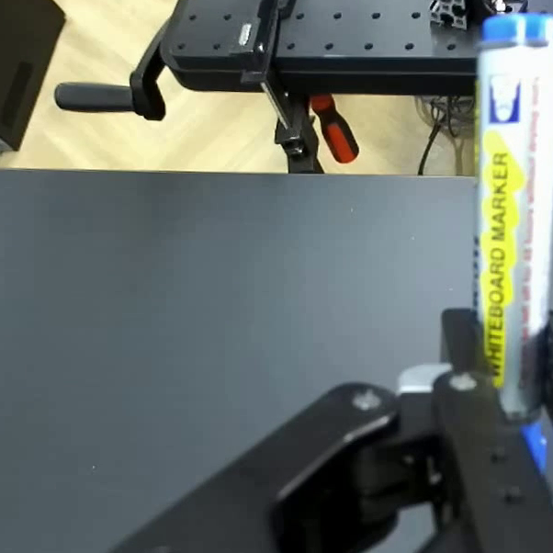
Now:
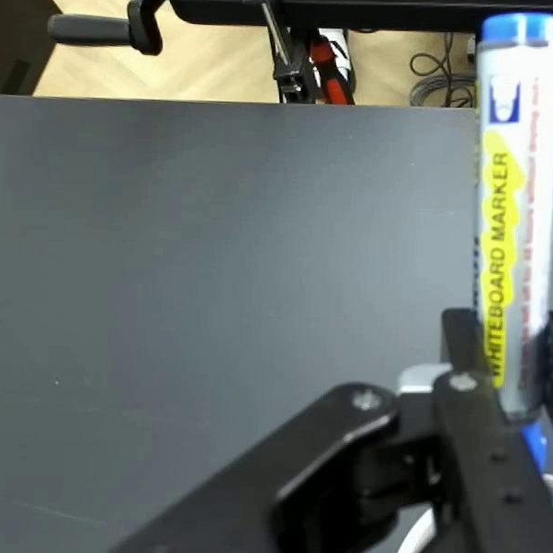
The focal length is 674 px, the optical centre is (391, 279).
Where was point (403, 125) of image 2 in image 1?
[401, 194]
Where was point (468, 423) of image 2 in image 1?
on the gripper
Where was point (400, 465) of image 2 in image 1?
on the gripper
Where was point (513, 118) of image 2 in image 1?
moved
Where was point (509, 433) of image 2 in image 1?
on the gripper
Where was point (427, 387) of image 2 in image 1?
on the gripper
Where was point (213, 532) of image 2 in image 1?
on the gripper
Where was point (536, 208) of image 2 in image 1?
moved
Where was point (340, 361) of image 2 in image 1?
hidden
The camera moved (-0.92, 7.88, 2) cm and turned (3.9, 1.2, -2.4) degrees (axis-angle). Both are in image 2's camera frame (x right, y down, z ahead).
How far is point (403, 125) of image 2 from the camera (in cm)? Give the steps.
In image 1: (401, 194)
Lens distortion: small
Without the rotation = (401, 194) rotated by (-3.9, -1.2, 2.4) degrees = (389, 240)
Disparity in y = 240 - 125 = 115 px
Pixels from centre = 240 - 279 = -39 px
Depth = (focal length * move down - pixels from centre * move ahead) / disparity = (674 * 7.88 - (-39) * 2) / 115 = (5311.12 - (-78)) / 115 = 5389.12 / 115 = 46.9 cm
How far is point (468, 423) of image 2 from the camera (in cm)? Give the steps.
In image 1: it moves with the camera, so can't triangulate
Depth ~ 10.9 cm
